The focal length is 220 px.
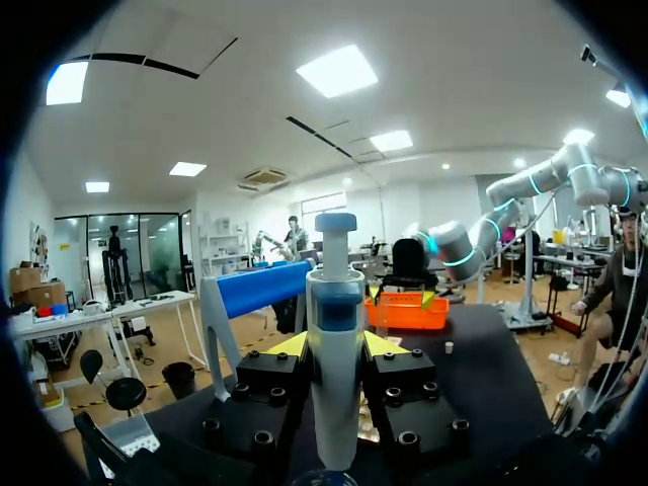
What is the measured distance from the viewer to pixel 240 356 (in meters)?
0.280

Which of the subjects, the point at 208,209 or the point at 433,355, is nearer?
the point at 433,355

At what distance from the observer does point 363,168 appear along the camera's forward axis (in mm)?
4162

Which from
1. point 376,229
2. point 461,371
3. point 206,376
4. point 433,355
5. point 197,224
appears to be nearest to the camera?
point 461,371

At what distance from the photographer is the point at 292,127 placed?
2.471 meters

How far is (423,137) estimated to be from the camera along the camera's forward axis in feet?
9.491

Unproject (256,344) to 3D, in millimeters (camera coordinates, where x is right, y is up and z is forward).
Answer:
(-876, -1039, 2173)

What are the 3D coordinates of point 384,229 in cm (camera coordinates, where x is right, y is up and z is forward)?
(131.6, 62.3, 551.0)

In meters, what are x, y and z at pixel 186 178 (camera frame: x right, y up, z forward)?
(-2.957, 1.498, 3.394)

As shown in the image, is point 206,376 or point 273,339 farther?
point 273,339

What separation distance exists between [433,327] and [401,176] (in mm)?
4843

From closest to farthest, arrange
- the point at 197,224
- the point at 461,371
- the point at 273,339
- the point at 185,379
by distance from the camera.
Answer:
the point at 461,371 < the point at 185,379 < the point at 273,339 < the point at 197,224

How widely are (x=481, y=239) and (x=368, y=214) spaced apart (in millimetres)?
5255

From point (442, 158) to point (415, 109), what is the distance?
5.809 feet

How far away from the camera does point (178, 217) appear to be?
15.661 ft

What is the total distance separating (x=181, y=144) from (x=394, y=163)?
3786 millimetres

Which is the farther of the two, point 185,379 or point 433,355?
point 185,379

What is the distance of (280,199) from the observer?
6.117 meters

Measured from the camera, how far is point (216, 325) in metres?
0.276

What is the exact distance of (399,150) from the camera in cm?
348.7

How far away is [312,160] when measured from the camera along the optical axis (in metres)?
3.757

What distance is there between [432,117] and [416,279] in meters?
2.903

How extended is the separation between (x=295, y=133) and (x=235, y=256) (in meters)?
3.243
